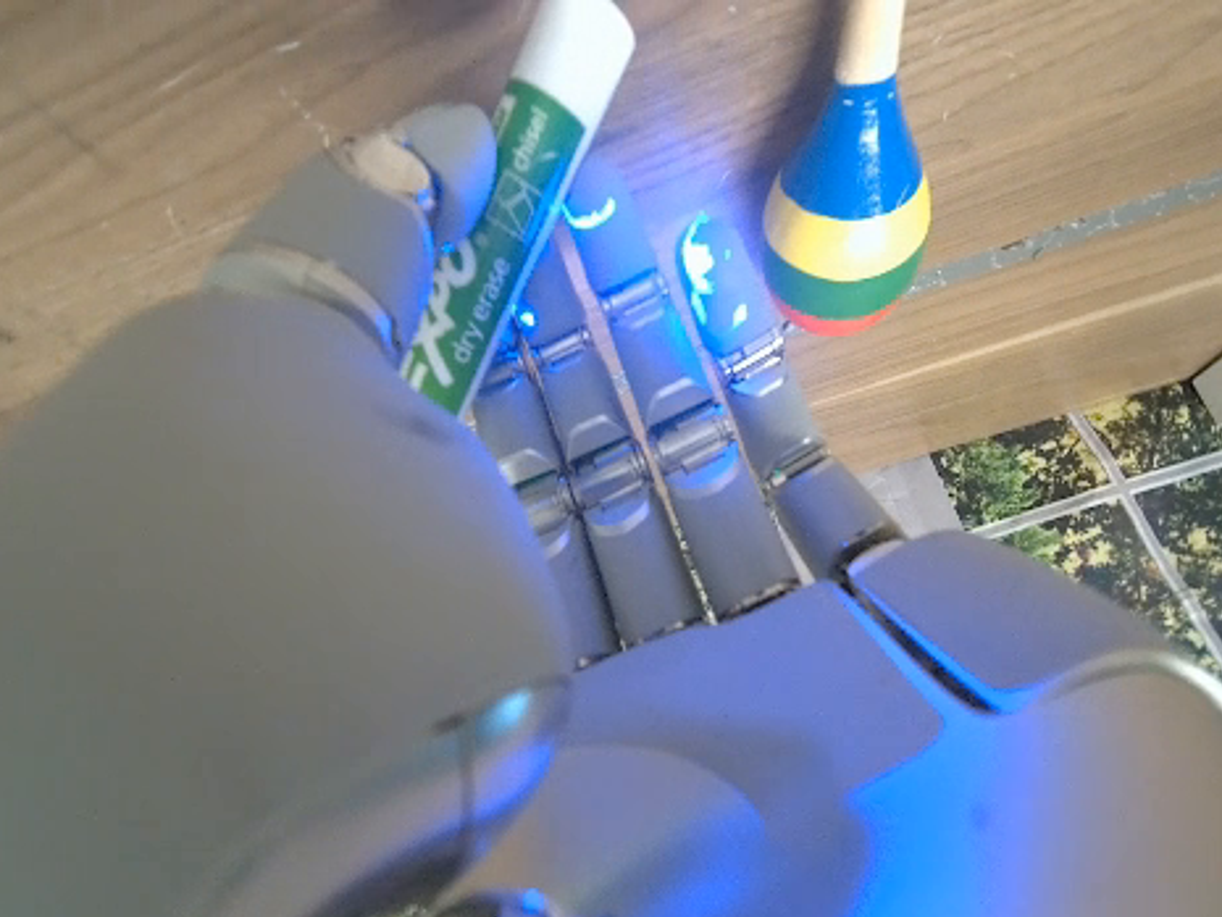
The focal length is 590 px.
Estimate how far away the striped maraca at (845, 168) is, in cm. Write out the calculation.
Real size ≈ 4.2 cm
Endpoints: (781, 168), (921, 168)
Size in the image = 921 − 781 = 140 px
Distance from the camera = focal length × real size ÷ size in the image = 590 × 4.2 ÷ 140 = 17.7 cm
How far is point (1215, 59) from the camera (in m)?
0.214
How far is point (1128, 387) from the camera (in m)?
0.485
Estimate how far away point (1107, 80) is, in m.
0.212
